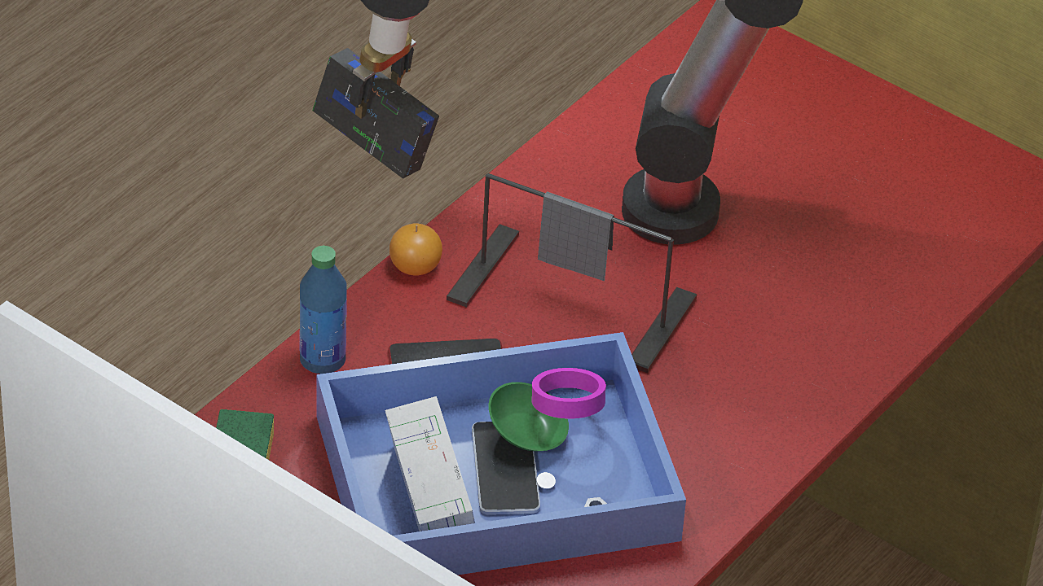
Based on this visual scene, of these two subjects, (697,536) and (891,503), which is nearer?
(697,536)

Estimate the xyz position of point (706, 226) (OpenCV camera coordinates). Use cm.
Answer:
(24.9, -9.0, 474.8)

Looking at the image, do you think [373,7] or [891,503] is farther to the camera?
[891,503]

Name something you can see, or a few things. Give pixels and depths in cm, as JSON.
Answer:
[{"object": "bottle", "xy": [323, 314], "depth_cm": 446.9}, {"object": "phone", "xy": [503, 474], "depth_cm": 441.1}]

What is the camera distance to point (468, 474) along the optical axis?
4420mm

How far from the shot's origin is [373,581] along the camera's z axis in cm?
382.2

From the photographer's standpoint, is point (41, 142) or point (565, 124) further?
point (41, 142)

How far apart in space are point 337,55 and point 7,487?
1184 mm

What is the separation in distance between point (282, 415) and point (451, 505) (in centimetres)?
32.0

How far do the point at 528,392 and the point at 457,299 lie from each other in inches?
8.53

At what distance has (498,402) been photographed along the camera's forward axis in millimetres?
4460

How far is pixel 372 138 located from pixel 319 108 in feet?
0.309

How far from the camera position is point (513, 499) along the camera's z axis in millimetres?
4381

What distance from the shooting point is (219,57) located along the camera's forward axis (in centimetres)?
637.7

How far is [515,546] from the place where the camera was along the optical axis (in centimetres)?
428.9

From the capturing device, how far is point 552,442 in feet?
14.595

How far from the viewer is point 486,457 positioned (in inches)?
174.43

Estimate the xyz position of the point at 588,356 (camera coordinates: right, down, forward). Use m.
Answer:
(0.086, 0.082, 4.513)
